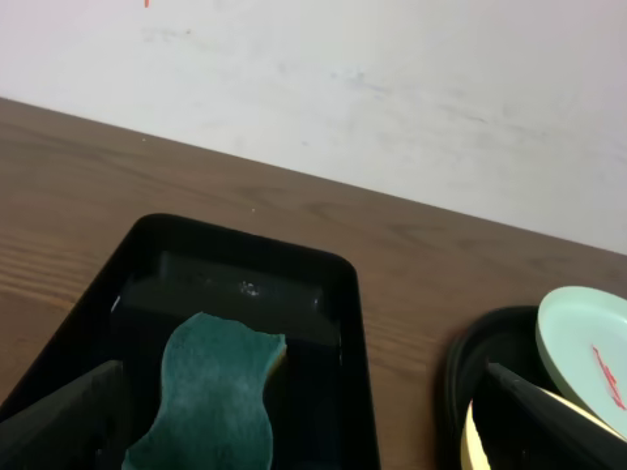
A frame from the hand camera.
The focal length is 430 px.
### How much further away from here is the surface at (242, 75) than the surface at (328, 264)? No need to be exact.
Approximately 6 inches.

### Need depth of the surface at (73, 240) from the camera. No need to be exact.
14 inches from the camera.

### Where along the depth axis is the surface at (73, 33), counting from the camera? No need to be exact.
That's 19 inches.

### Tell me the distance between the camera and the surface at (463, 42). No need to be exact.
I'd estimate 20 inches.

### So is the surface at (619, 321) further from the camera than 8 inches, would you say? True or false?
true

### Where along the depth axis is the surface at (561, 303), counting from the camera? No need to be exact.
Close to 17 inches.

